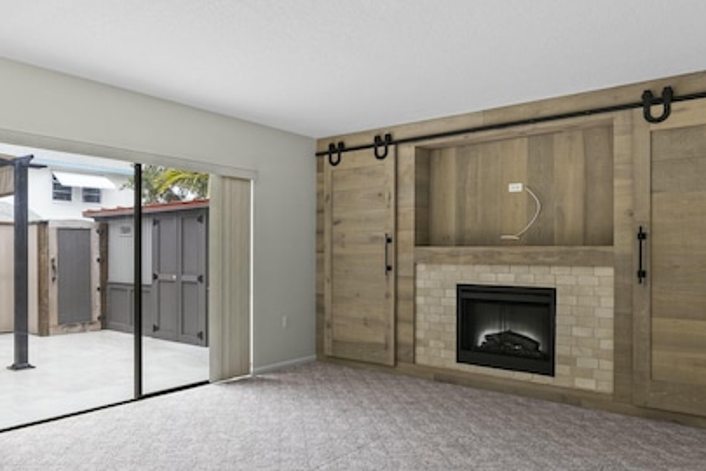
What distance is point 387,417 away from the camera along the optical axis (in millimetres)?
4061

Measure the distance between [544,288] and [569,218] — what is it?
66cm

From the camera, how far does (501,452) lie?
342cm

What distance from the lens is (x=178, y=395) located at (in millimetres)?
4539

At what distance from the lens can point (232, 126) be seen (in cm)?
521

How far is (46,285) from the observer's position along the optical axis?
6.85m

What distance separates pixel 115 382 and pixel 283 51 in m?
3.45

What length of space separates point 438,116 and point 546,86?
1.09 meters

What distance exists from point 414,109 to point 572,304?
82.8 inches

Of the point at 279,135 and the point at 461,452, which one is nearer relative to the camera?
the point at 461,452

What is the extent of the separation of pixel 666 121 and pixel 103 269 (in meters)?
6.73

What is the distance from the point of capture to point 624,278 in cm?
443

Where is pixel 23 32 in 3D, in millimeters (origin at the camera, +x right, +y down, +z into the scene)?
(-1910, -1178, 3084)

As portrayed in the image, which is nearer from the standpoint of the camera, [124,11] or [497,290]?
[124,11]

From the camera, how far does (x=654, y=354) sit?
4300mm

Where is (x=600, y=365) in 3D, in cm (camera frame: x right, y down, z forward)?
(189, 101, 453)

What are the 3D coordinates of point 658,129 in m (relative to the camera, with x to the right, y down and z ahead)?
(2.18, -0.75, 4.36)

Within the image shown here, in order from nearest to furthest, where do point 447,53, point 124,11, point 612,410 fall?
point 124,11 → point 447,53 → point 612,410

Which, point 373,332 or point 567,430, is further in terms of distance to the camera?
point 373,332

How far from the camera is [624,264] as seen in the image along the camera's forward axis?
4434mm

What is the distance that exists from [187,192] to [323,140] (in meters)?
3.36

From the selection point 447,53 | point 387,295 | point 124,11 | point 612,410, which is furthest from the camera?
point 387,295

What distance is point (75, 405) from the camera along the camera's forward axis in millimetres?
4189
